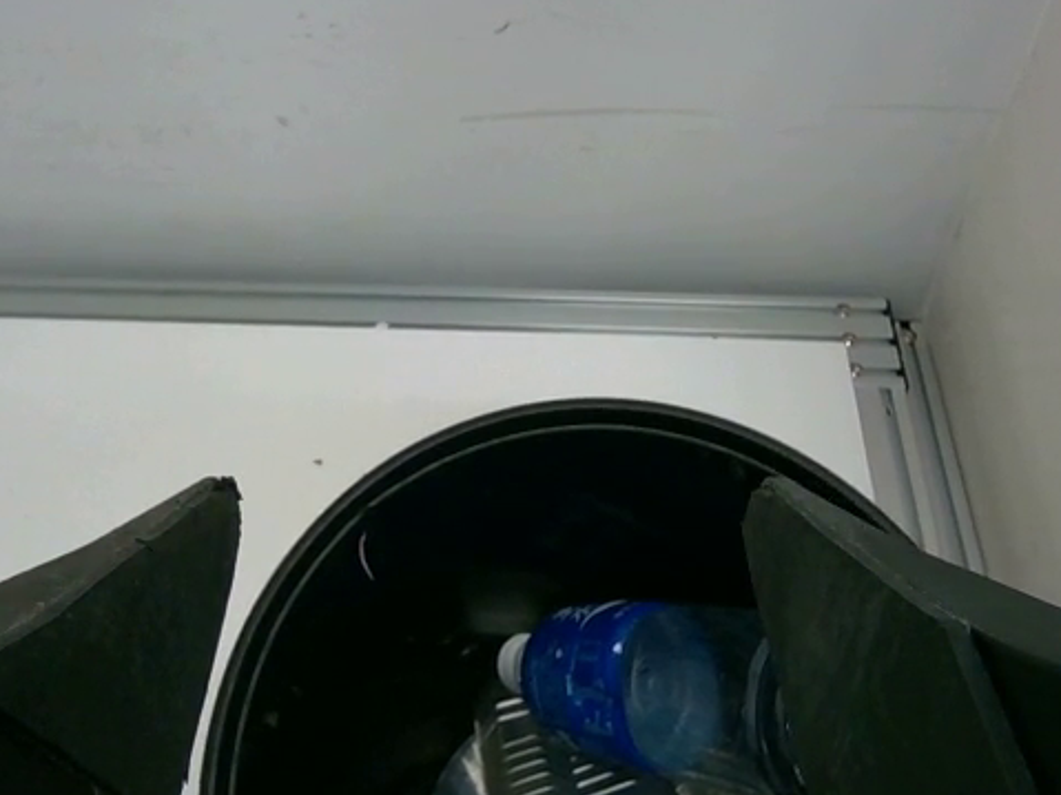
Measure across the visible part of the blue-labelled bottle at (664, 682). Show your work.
Actual span ≈ 6.7 cm
Endpoints: (641, 774), (684, 604)
Span in the image = √((684 - 641)² + (774 - 604)²) = 175 px
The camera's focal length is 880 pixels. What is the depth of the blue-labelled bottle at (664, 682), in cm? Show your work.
Depth = focal length · actual span / span in the image = 880 · 6.7 / 175 = 33.7 cm
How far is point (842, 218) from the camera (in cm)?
65.6
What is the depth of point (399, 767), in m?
0.413
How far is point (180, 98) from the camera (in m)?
0.624
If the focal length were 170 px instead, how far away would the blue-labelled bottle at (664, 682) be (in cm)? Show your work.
Depth = focal length · actual span / span in the image = 170 · 6.7 / 175 = 6.5 cm
